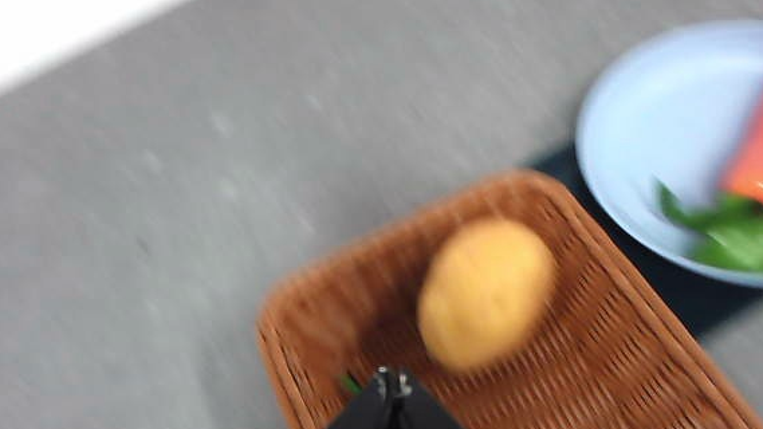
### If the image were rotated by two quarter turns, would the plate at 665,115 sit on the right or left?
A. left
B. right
A. left

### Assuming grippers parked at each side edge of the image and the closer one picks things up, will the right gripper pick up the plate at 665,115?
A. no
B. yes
B. yes

